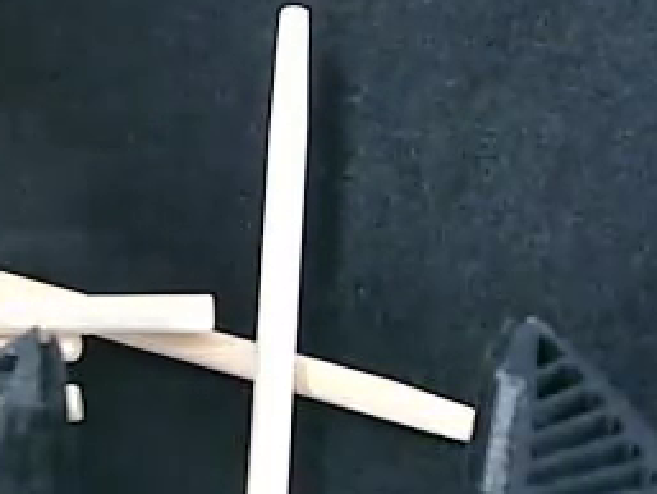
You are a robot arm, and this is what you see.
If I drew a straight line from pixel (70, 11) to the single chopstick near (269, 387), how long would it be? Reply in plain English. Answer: Approximately 7.5 cm.
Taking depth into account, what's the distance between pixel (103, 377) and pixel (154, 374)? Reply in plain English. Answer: Close to 0.8 cm.
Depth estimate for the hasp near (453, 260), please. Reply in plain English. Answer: The camera can't see the hasp from here.
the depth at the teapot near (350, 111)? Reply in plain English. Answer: I'd need a view that shows the teapot, and this one doesn't.
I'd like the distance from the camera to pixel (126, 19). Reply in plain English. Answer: The camera is 19.5 cm from pixel (126, 19).
